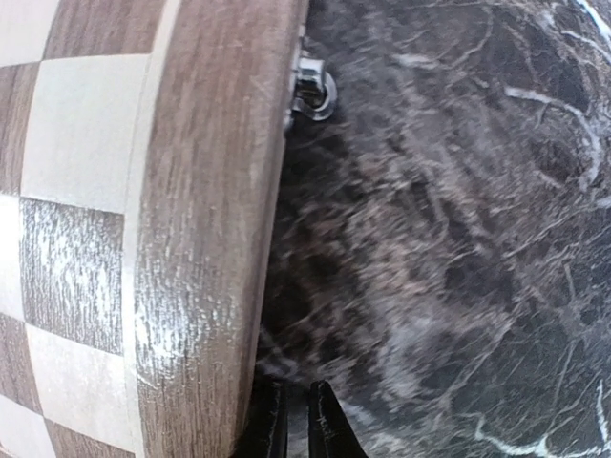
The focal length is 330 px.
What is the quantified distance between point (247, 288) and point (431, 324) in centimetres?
6.5

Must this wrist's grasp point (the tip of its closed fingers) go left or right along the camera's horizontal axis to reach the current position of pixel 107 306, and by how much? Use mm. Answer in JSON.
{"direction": "left", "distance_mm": 40}

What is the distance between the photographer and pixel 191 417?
63 millimetres

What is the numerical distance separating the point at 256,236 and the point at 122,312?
33 mm

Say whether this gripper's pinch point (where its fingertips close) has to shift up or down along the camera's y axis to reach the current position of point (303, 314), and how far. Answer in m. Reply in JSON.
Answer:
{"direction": "up", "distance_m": 0.028}

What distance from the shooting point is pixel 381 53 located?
83mm

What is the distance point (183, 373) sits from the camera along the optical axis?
6.2cm

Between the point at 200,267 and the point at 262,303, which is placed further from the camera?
the point at 262,303

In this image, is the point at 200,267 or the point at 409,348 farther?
the point at 409,348

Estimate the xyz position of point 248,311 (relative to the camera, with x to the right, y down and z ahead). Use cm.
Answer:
(-0.9, 1.6, 6.1)

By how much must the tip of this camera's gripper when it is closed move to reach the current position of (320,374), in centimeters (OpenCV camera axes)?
(0.7, -0.7, 0.1)

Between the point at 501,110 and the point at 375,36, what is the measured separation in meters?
0.046

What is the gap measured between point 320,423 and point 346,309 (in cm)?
3.4

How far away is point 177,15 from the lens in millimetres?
52

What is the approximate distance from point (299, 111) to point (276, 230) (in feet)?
0.108

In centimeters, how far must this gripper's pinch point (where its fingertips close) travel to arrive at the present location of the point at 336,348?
2.0

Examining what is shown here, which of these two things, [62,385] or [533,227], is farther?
[533,227]

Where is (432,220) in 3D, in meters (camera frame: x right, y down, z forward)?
(0.040, -0.003, 0.090)

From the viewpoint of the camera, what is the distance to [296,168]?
0.086 metres

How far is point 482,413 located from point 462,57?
130 mm

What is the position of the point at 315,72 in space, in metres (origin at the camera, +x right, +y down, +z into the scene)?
(0.005, -0.043, 0.082)

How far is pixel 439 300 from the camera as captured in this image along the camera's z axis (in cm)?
9.3

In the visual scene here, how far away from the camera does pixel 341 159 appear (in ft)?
0.283

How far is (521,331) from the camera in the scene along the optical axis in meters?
0.097

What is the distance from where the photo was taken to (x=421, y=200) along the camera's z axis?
0.089 meters
